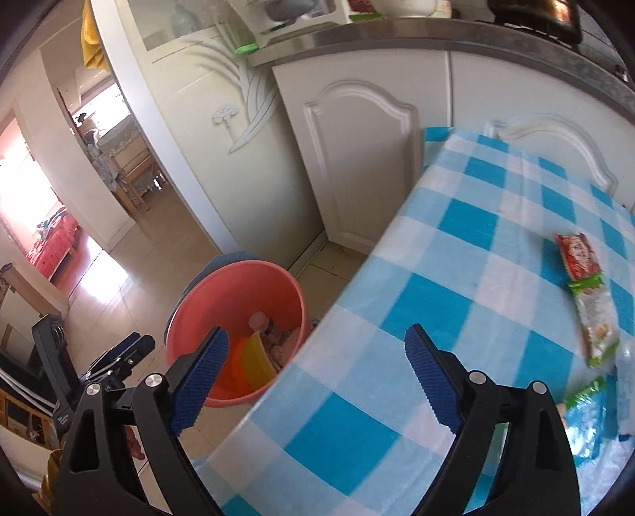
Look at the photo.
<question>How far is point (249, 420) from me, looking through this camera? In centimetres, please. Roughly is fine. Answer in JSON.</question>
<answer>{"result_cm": 15}</answer>
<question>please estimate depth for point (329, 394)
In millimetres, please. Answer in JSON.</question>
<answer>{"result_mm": 148}</answer>
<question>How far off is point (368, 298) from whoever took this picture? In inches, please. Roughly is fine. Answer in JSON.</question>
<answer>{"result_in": 7}</answer>
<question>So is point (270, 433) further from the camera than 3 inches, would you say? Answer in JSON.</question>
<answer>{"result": true}</answer>
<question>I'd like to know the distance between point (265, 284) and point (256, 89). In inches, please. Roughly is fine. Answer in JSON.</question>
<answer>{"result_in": 20}</answer>
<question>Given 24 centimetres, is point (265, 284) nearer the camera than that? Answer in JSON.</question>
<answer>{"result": false}</answer>
